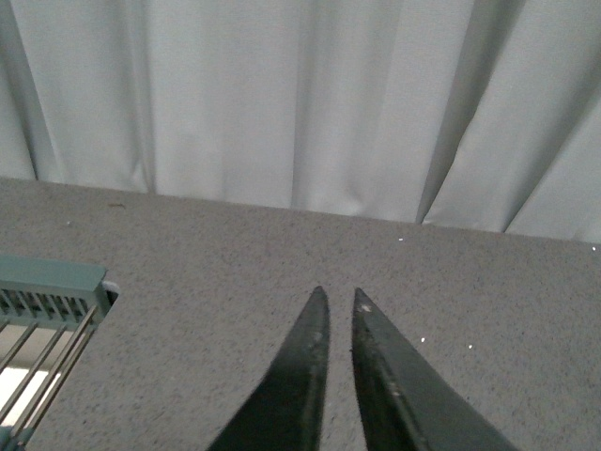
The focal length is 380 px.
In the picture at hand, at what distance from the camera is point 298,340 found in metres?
0.077

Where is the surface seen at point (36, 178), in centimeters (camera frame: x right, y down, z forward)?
(-41.4, -8.2, 58.2)

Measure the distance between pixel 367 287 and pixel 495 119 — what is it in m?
0.258

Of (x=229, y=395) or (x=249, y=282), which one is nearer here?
(x=229, y=395)

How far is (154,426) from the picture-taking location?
1.022ft

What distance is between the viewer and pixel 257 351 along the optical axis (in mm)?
376

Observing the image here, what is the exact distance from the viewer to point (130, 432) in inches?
12.05

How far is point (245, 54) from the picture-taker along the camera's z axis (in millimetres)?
434

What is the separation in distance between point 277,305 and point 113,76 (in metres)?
0.353

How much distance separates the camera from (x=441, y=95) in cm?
44.1

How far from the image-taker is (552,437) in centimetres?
33.2

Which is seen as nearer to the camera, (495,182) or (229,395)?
(229,395)

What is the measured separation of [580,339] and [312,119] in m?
0.409

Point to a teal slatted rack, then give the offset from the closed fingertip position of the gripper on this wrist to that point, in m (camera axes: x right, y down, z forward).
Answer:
[43,318], offset (-0.281, 0.072, 0.292)

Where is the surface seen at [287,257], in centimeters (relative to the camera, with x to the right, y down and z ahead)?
(-1.6, 3.5, 49.3)

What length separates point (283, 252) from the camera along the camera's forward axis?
502mm

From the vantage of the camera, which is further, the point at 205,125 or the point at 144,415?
the point at 205,125

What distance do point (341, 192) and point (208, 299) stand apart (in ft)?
0.794
